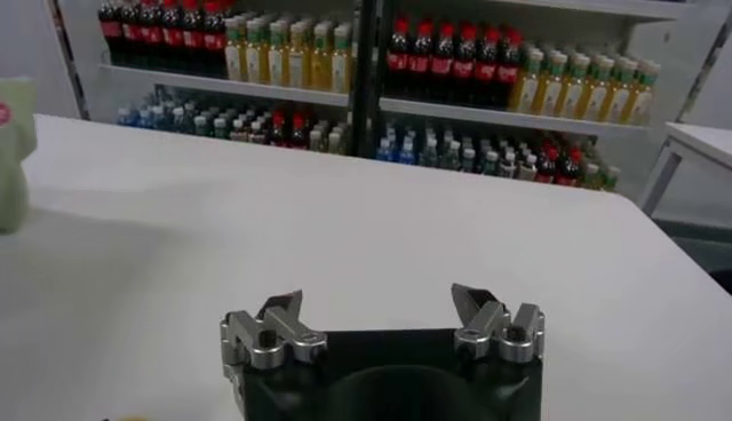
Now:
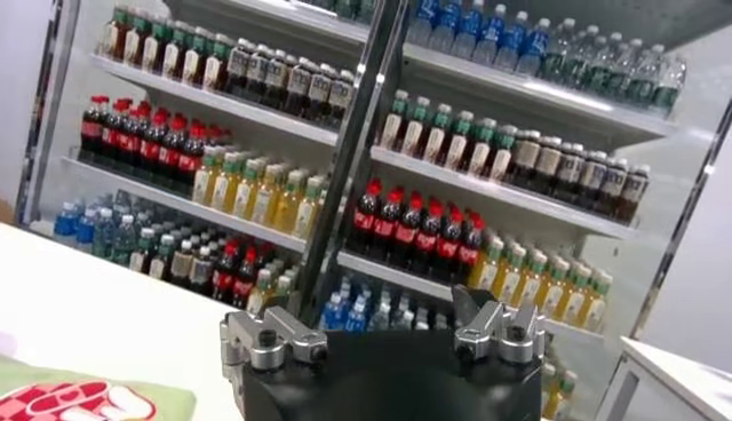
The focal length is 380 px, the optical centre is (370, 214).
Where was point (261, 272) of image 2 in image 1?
[311, 134]
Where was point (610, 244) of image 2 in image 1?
[660, 30]
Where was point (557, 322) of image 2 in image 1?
[600, 122]
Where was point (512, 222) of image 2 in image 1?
[551, 29]
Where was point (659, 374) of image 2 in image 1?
[703, 149]
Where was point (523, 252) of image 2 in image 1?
[564, 58]
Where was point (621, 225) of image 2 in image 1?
[674, 3]
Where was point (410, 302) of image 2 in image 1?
[454, 133]
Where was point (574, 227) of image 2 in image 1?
[620, 18]
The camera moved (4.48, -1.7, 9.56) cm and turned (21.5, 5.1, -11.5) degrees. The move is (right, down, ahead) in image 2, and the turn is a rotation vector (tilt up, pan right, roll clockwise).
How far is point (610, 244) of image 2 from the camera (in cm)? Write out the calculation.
In image 1: (660, 30)
Lens distortion: small
Without the rotation = (660, 30) rotated by (-21.5, -5.1, 11.5) degrees = (605, 239)
Disparity in x = 605 - 610 = -5 px, too small to triangulate
Depth by eye: about 133.2 cm
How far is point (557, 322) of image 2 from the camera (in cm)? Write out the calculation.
In image 1: (600, 122)
Lens distortion: small
Without the rotation = (600, 122) rotated by (-21.5, -5.1, 11.5) degrees = (555, 309)
Disparity in y = 309 - 322 = -13 px
Pixels from centre = 309 - 214 = 95 px
Depth = (focal length * move down - pixels from centre * move ahead) / disparity = (380 * (-1.7) - 95 * 9.56) / (-13) = (-646 - 908.2) / (-13) = -1554.2 / (-13) = 119.6 cm
